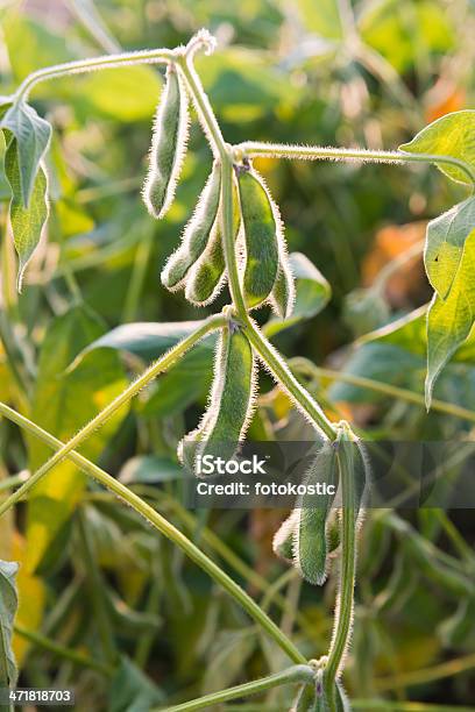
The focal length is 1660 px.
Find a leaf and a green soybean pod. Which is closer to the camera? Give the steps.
Leaf: pixel (65, 419), depth ≈ 59.7 cm
Green soybean pod: pixel (167, 144), depth ≈ 46.7 cm
Depths: 46.7 < 59.7
Closer to the camera: green soybean pod
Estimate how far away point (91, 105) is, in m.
0.796
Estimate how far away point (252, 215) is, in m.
0.461
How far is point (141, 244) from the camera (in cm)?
75.5
